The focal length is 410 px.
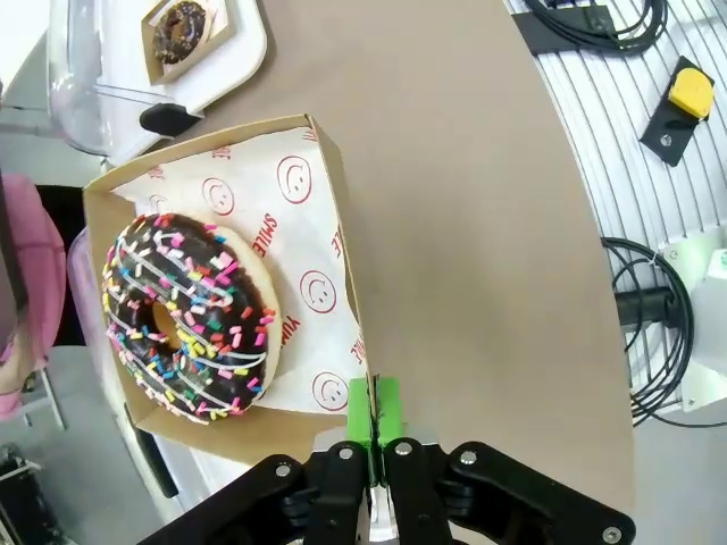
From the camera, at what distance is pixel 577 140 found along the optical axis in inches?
17.75

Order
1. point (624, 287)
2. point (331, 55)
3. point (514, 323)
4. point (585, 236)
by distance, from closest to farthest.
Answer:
point (585, 236)
point (514, 323)
point (331, 55)
point (624, 287)

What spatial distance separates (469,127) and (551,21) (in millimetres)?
243

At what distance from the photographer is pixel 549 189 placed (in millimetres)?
347

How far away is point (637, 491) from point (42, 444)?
13.525 feet

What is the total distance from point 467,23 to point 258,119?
0.25 metres

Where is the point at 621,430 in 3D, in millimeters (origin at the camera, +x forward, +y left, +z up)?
(345, -268, -158)

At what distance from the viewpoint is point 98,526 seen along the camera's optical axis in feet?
8.25

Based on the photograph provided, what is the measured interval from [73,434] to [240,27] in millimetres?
3123

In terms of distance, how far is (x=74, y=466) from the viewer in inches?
96.50

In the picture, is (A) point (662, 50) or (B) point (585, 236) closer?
(B) point (585, 236)

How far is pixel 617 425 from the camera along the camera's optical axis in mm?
346

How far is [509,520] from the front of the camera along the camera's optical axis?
80 mm

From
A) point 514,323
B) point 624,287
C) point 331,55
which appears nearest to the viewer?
point 514,323

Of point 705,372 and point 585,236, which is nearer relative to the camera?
point 585,236

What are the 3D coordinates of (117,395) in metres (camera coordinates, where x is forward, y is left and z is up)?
(0.315, 0.221, -0.106)

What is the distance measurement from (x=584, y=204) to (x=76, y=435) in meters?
3.27

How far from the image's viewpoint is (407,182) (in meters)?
0.39

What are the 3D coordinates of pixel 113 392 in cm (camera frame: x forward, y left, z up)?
(31.8, 22.8, -10.5)

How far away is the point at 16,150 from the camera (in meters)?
2.21

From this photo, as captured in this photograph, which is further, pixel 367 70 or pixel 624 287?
pixel 624 287

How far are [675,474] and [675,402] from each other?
13.4 centimetres

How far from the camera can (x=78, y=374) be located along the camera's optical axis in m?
2.14
